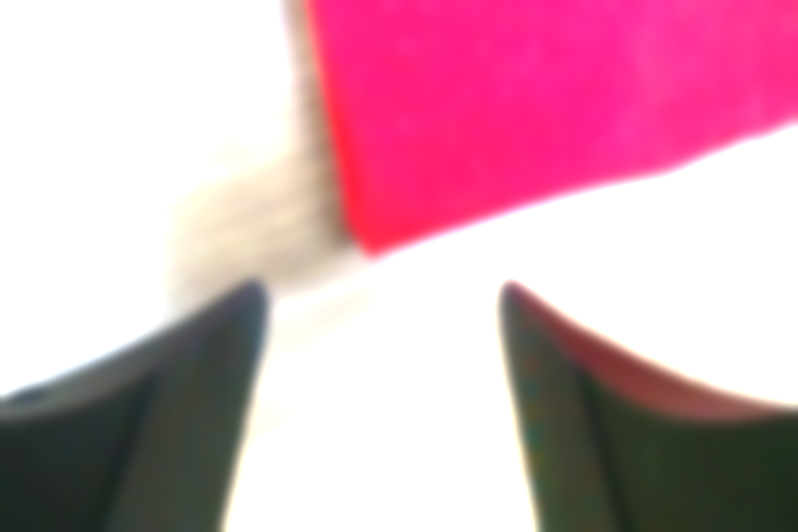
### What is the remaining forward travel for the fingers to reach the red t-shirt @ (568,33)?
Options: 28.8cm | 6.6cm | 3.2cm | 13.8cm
6.6cm

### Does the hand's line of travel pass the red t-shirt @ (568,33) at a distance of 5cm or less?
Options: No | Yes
No

